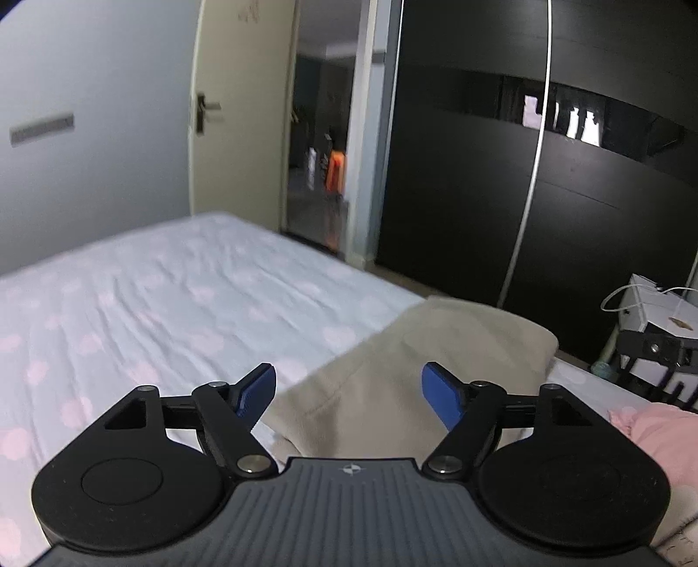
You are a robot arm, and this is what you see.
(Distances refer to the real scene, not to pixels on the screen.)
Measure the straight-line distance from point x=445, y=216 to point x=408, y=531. 1.75 meters
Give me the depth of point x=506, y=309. 1.62 meters
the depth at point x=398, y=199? 1.81 meters
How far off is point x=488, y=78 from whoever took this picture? 1.23 meters
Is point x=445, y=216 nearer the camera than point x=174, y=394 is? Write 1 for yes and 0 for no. 0
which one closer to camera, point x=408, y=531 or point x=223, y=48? Point x=408, y=531
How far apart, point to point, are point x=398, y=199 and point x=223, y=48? 1.42 meters
